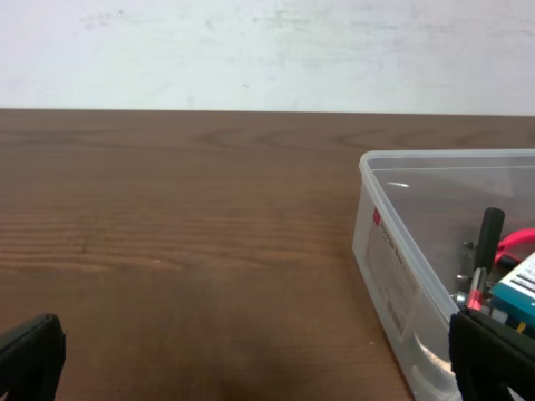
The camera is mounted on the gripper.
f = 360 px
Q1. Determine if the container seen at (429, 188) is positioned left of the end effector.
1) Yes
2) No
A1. 2

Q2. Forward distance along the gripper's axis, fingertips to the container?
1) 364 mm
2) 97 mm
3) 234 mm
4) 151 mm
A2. 3

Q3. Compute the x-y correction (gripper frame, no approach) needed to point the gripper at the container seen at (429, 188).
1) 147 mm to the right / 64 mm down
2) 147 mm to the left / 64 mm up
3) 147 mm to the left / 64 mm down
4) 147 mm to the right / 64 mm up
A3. 1

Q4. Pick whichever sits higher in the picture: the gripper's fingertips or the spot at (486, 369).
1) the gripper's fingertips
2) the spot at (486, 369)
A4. 1

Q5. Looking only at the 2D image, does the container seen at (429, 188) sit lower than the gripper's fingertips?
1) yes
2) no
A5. 2

